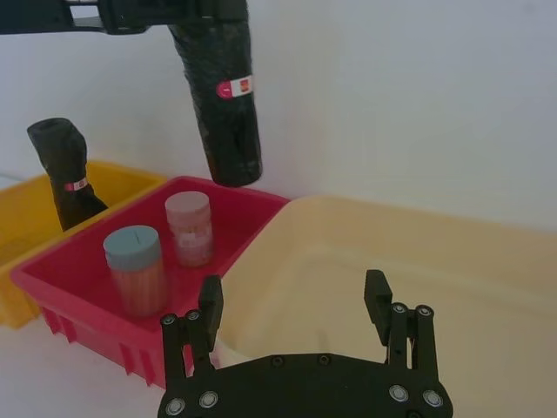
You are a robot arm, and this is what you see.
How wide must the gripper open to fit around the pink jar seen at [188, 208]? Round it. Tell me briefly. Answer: About 4 cm.
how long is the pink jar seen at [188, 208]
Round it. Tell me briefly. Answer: Around 9 cm long.
